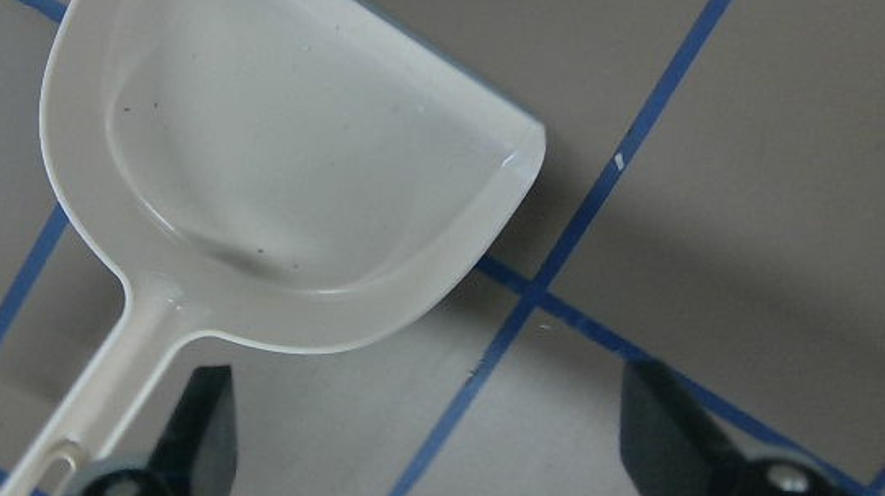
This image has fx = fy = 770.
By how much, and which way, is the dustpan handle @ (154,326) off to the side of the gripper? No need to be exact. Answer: left by 0.12 m
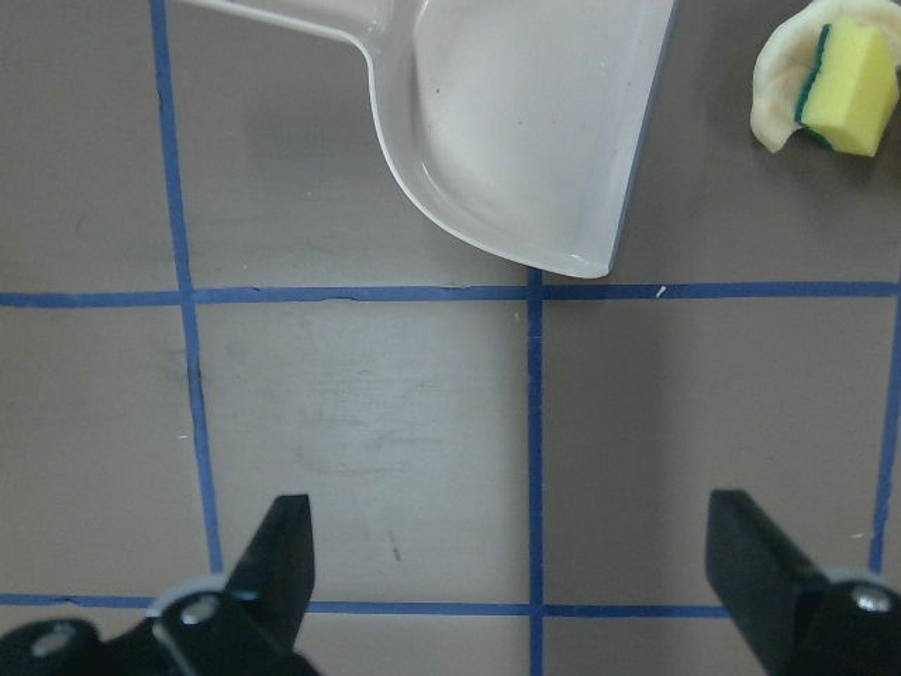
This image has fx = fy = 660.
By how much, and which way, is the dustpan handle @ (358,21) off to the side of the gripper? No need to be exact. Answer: left by 0.08 m
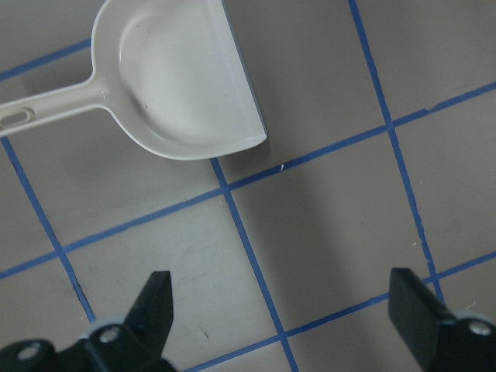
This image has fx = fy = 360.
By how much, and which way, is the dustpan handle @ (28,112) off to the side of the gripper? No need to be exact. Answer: left by 0.26 m
